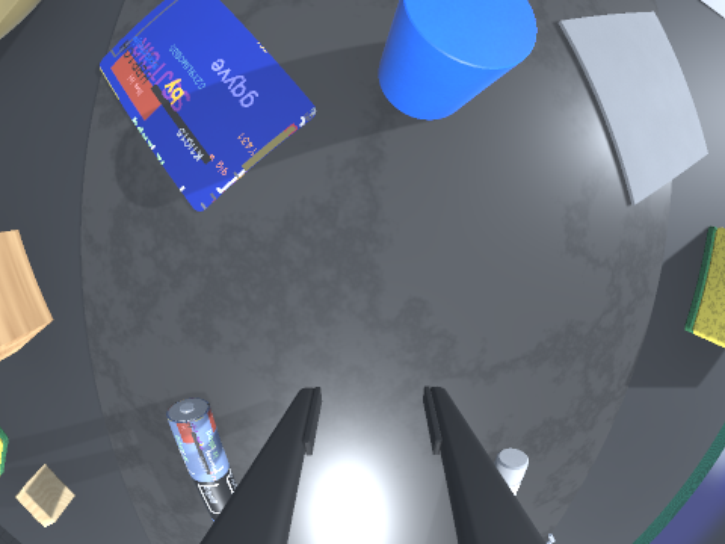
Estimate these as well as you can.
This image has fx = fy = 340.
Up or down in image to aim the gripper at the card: up
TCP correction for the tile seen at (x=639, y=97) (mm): right: 126, up: 109
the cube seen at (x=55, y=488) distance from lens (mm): 118
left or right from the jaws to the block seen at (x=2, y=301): left
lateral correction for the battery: left
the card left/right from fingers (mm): left: 59
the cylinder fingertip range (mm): 92
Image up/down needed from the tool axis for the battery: down
